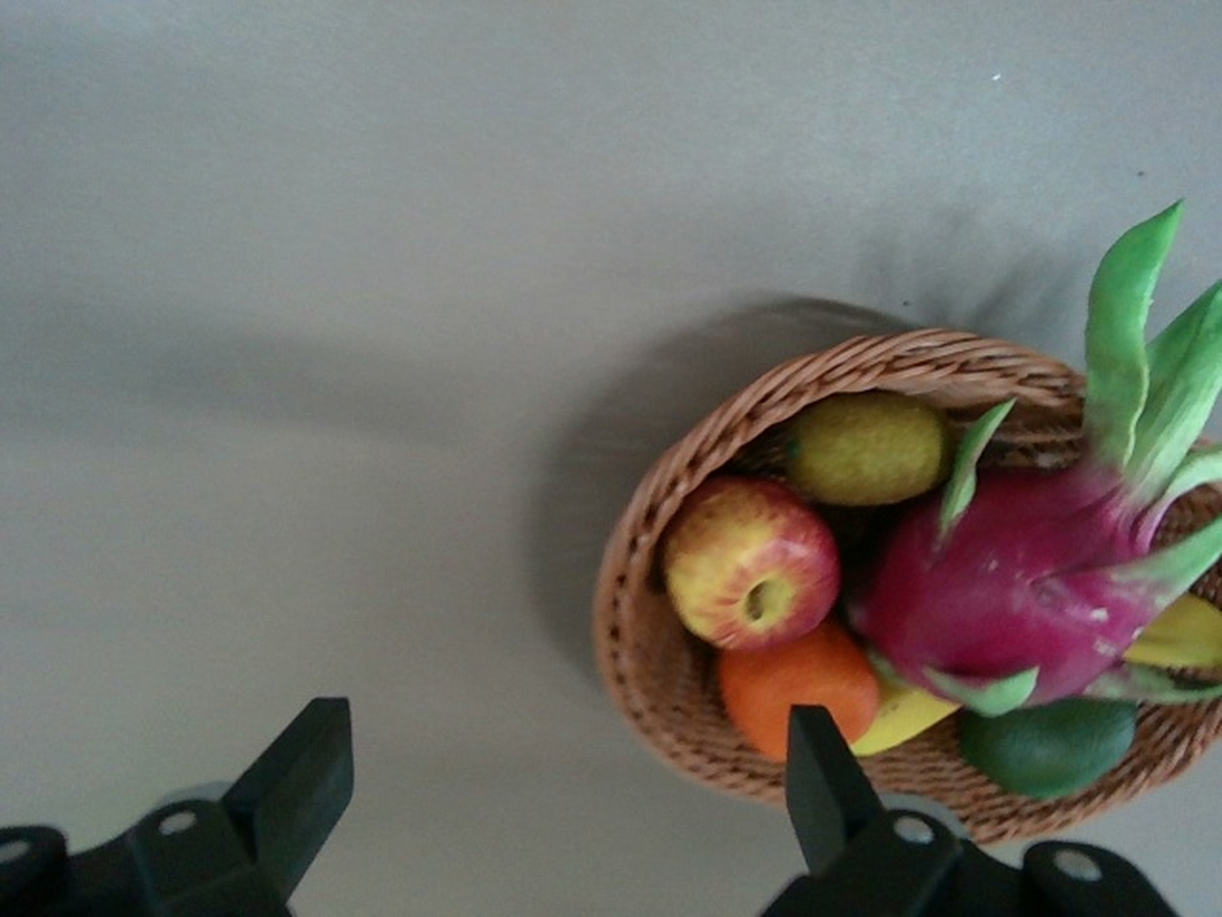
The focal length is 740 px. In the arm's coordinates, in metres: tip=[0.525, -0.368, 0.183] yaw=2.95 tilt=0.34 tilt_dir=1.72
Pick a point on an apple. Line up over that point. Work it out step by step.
Apple: pixel (749, 553)
Going straight down, the gripper lands at: (543, 446)
Gap right in the image ≈ 0.073 m
Gap up in the image ≈ -0.017 m
Image right, in the arm's axes = (cos(yaw), sin(yaw)) = (cos(2.95), sin(2.95)) = (-0.982, 0.190)
Image up, in the arm's axes = (-sin(yaw), cos(yaw)) = (-0.190, -0.982)
Move = gap right × image right + gap up × image up = 0.073 × (-0.982, 0.190) + (-0.017) × (-0.190, -0.982) = (-0.068, 0.031) m
Target = tip + move = (0.525, -0.368) + (-0.068, 0.031) = (0.457, -0.337) m
Distance to move = √((-0.068)² + 0.031²) = 0.075 m
Lined up already (within 0.02 m)? 0.075 ≥ 0.02, so no
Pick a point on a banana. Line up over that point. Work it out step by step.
Banana: pixel (1180, 639)
Going straight down, the gripper lands at: (543, 446)
Gap right in the image ≈ 0.238 m
Gap up in the image ≈ -0.055 m
Image right, in the arm's axes = (cos(yaw), sin(yaw)) = (cos(2.95), sin(2.95)) = (-0.982, 0.190)
Image up, in the arm's axes = (-sin(yaw), cos(yaw)) = (-0.190, -0.982)
Move = gap right × image right + gap up × image up = 0.238 × (-0.982, 0.190) + (-0.055) × (-0.190, -0.982) = (-0.223, 0.099) m
Target = tip + move = (0.525, -0.368) + (-0.223, 0.099) = (0.302, -0.269) m
Distance to move = √((-0.223)² + 0.099²) = 0.244 m
Lined up already (within 0.02 m)? 0.244 ≥ 0.02, so no
